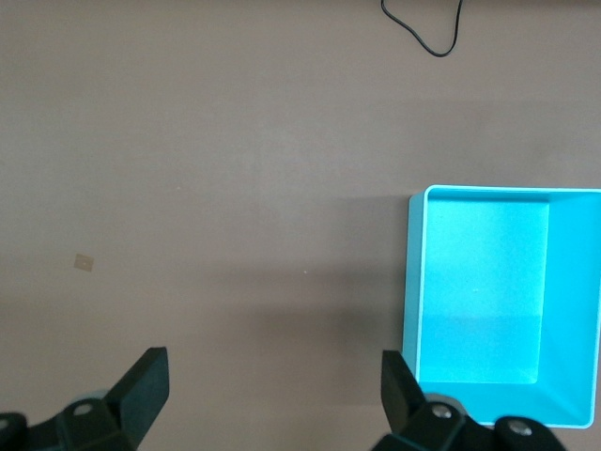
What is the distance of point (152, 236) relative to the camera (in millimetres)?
575

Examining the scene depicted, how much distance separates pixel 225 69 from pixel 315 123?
0.530 feet

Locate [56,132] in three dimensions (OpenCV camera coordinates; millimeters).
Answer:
(-388, -150, 567)

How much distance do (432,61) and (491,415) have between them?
52.3 centimetres

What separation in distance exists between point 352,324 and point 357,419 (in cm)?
15.9

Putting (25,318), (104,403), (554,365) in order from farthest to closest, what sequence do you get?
1. (25,318)
2. (554,365)
3. (104,403)

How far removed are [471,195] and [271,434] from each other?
1.628 feet

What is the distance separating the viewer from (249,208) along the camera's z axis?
57.1 cm

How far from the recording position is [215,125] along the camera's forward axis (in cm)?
56.4

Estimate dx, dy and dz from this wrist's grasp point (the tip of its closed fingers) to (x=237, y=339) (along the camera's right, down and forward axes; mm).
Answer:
(-95, 121, 420)

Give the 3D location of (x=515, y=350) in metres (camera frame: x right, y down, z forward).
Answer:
(0.341, 0.199, 0.579)

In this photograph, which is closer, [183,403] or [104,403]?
[104,403]

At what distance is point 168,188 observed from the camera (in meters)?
0.570

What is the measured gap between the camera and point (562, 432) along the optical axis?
0.587 metres

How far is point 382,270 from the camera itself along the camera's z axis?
1.887ft

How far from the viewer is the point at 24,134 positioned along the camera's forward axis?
56.7cm

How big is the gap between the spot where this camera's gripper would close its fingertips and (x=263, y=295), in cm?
42.1

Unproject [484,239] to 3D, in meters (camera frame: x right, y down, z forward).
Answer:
(0.285, 0.019, 0.569)

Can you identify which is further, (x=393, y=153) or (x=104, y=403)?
(x=393, y=153)

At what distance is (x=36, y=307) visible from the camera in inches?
22.97

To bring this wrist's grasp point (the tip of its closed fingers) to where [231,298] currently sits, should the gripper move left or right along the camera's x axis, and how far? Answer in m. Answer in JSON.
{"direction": "left", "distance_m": 0.103}

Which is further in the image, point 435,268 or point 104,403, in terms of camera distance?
point 435,268

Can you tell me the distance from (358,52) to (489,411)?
0.561 m

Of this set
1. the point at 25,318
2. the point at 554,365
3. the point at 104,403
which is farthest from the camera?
the point at 25,318

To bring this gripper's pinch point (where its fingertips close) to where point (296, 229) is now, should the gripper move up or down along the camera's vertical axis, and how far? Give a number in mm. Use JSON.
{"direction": "up", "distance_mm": 55}

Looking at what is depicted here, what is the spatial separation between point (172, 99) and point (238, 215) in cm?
20.8

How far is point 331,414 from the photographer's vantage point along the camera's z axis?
1.934ft
